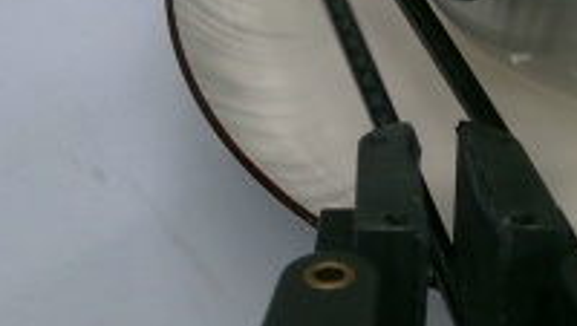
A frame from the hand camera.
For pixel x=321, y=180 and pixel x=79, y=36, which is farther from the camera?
pixel x=79, y=36
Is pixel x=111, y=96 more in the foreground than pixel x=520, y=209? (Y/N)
N
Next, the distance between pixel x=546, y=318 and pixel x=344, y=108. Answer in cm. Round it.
9 centimetres
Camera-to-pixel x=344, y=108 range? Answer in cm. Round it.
15 centimetres
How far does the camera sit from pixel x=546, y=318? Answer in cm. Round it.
7 centimetres
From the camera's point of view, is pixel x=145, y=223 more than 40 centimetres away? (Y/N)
N
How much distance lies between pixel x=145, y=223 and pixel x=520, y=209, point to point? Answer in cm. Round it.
10 centimetres
